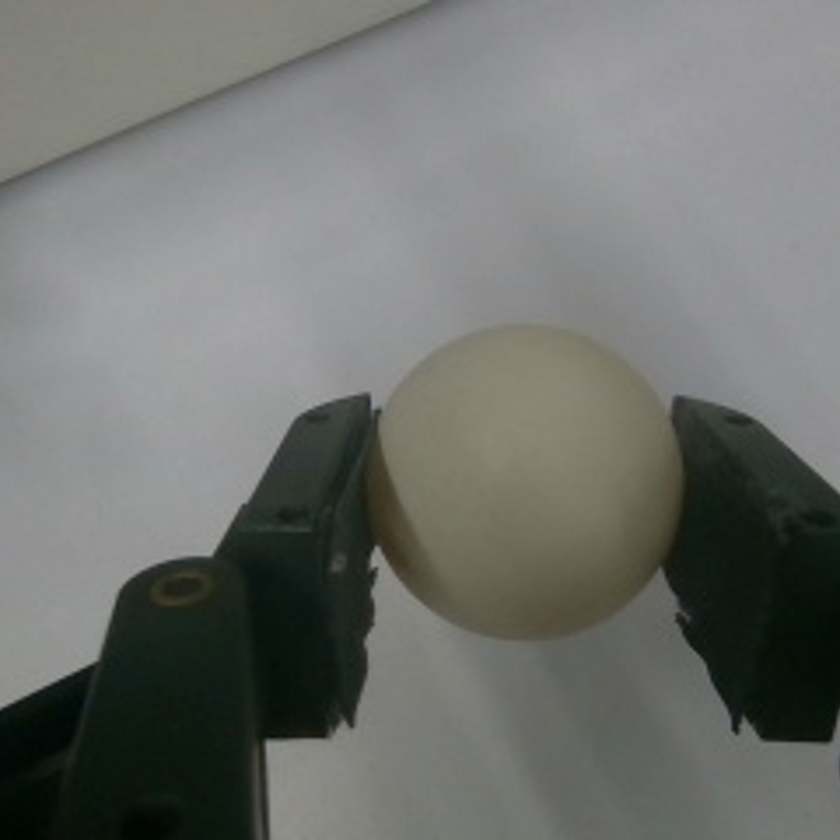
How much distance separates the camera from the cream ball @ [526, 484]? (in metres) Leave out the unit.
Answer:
0.074
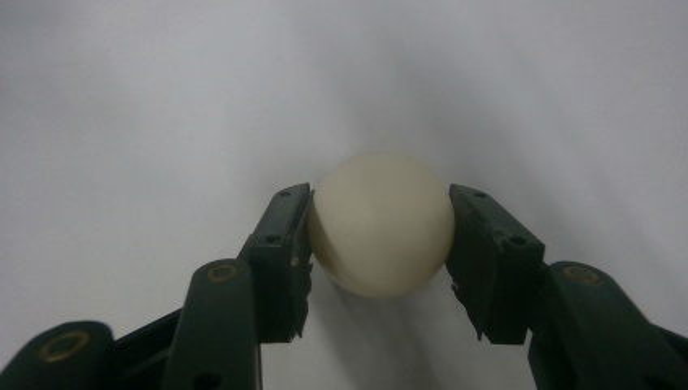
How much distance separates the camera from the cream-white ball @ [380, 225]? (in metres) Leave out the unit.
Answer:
0.072
